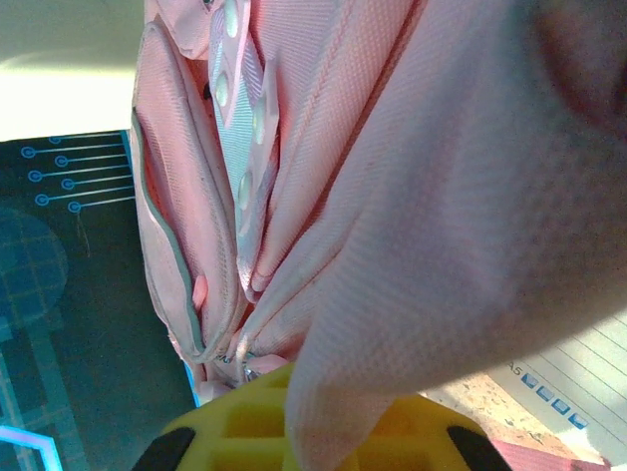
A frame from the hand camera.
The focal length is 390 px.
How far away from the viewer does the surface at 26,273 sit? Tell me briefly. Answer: The surface at 26,273 lies at roughly 57.0cm from the camera.
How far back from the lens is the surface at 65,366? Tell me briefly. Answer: The surface at 65,366 appears at a camera distance of 58.6cm.
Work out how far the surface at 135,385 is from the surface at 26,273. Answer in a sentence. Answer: Going straight from the surface at 135,385 to the surface at 26,273 covers 24.1cm.
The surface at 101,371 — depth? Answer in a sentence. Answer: In this image, the depth of the surface at 101,371 is roughly 61.3cm.
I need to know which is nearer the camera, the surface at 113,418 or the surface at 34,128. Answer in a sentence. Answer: Between the surface at 113,418 and the surface at 34,128, the one that comes first in depth is the surface at 34,128.
